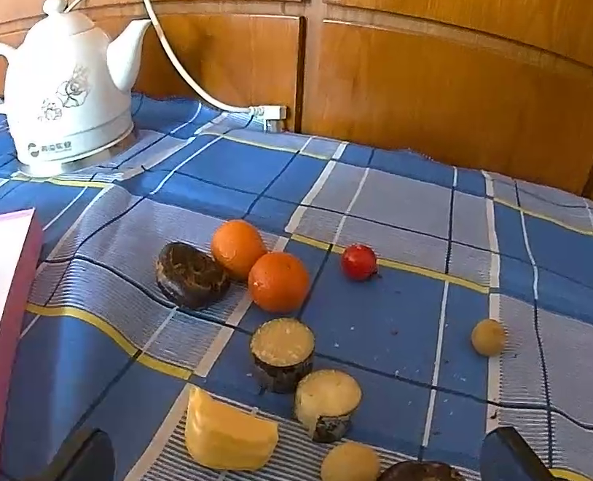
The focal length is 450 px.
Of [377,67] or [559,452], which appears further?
[377,67]

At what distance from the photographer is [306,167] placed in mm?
467

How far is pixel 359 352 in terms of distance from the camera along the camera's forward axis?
270 mm

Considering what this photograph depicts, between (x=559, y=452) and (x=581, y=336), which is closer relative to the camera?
(x=559, y=452)

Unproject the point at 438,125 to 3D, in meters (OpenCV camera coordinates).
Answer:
(0.172, -0.144, 0.517)

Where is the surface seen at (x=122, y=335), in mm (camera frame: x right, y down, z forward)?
(-106, 56, 255)

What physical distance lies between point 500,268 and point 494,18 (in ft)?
0.956

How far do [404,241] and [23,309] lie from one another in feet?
0.986

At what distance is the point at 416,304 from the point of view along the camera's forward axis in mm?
309

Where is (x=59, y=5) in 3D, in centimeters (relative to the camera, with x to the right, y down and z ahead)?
(-25.7, -26.8, 39.5)

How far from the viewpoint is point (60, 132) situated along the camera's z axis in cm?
42.0

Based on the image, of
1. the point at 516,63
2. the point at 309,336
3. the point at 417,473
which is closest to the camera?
the point at 417,473

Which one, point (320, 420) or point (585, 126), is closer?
point (320, 420)

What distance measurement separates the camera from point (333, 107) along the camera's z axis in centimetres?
54.7

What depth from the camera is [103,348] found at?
0.238 metres

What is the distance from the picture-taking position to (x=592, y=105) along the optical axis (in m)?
0.436

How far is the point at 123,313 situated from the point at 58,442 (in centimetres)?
10.1

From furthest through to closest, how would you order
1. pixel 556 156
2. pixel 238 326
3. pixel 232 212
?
pixel 556 156 > pixel 232 212 > pixel 238 326

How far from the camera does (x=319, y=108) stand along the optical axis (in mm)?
553

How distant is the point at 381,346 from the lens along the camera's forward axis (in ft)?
0.904

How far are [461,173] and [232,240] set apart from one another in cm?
30.2

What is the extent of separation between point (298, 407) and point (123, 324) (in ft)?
0.403

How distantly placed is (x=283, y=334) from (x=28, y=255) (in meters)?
0.204
